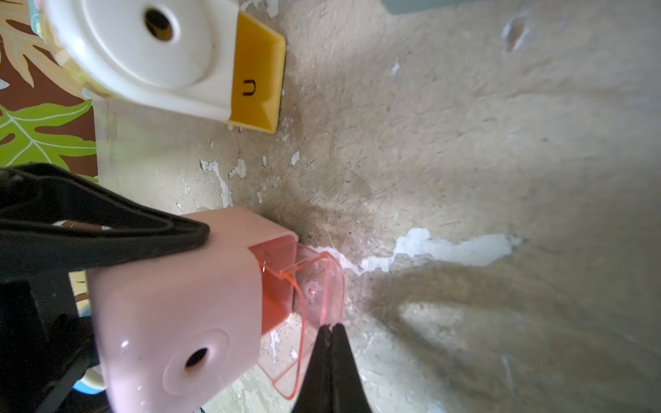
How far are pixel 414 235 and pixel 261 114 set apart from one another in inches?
4.18

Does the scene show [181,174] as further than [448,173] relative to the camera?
Yes

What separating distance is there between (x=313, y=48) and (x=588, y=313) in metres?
0.142

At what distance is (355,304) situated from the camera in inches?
4.46

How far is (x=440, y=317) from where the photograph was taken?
0.090 m

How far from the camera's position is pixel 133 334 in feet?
0.215

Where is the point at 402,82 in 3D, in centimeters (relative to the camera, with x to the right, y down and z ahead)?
(3.0, -4.6, 9.3)

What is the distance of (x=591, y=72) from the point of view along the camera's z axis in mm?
62

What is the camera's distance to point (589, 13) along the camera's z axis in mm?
62

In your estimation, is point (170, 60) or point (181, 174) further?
point (181, 174)

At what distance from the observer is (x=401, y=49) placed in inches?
3.63

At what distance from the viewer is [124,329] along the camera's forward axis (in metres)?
0.065

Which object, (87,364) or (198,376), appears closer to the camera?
(198,376)

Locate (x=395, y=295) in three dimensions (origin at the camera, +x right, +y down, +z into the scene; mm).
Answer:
(29, 36, 100)

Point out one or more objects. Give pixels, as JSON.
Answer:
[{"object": "clear pink tray", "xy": [318, 282]}]

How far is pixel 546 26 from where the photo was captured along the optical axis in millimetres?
67

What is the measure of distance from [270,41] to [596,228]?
0.151 metres

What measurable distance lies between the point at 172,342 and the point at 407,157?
102 mm
